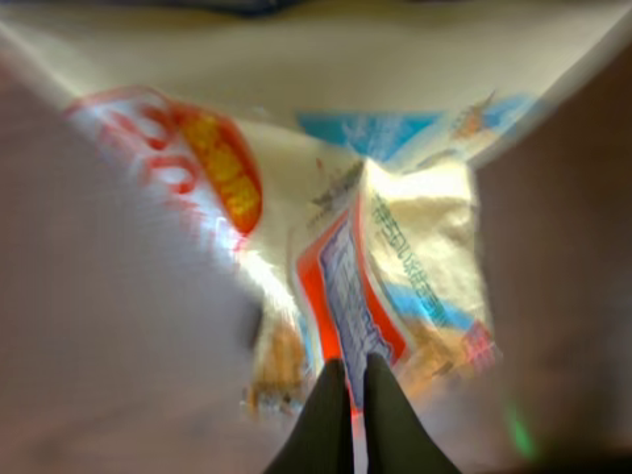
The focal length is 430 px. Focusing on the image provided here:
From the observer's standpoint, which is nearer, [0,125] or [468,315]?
[0,125]

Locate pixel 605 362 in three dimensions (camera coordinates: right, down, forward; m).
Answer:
(0.186, 0.081, 0.261)

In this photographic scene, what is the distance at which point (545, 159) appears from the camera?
0.172 meters

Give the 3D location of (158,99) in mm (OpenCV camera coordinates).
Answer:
(-54, -47, 150)

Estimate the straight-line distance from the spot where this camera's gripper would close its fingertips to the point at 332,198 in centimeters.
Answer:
9.3

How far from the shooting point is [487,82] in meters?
0.151

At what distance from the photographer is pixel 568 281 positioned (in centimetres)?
21.5

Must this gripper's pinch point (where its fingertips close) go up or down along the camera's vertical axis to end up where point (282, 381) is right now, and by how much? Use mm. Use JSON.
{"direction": "down", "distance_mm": 49}

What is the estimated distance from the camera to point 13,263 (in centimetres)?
19.0

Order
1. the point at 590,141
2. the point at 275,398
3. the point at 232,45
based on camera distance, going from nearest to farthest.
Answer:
the point at 232,45 → the point at 590,141 → the point at 275,398

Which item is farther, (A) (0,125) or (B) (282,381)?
(B) (282,381)

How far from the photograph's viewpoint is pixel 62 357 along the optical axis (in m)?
0.227

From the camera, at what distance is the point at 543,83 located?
0.152 m

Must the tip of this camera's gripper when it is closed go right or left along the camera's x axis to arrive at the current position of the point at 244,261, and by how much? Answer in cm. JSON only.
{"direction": "left", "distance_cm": 3.8}

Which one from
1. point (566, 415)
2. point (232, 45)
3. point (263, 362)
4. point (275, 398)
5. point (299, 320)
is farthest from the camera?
point (566, 415)

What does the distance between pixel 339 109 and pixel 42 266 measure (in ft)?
0.472

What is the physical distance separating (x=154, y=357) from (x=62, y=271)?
67 millimetres

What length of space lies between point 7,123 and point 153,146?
1.88 inches

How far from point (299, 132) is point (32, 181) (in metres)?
0.103

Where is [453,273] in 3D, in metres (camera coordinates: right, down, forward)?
(0.067, 0.018, 0.204)

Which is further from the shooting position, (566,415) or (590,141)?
(566,415)

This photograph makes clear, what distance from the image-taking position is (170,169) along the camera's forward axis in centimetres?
16.6

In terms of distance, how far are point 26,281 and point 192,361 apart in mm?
87

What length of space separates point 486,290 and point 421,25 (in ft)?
0.443

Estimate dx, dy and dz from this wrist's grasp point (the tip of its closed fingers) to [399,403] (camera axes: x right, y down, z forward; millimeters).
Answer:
(8, -7, -24)

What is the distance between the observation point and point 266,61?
0.473ft

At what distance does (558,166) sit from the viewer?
0.174 meters
